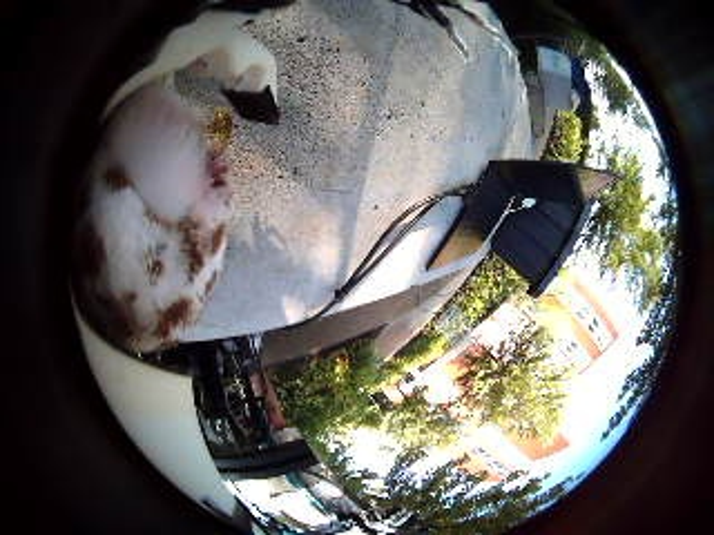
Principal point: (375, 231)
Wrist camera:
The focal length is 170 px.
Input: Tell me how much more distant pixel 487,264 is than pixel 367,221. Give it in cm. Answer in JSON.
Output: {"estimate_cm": 358.5}
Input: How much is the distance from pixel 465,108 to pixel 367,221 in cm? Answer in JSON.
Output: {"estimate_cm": 18.0}
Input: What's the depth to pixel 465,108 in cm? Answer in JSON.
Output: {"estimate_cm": 14.3}
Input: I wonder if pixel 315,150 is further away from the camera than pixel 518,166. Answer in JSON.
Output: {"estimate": false}
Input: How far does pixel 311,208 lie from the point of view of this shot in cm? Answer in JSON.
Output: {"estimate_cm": 12.7}
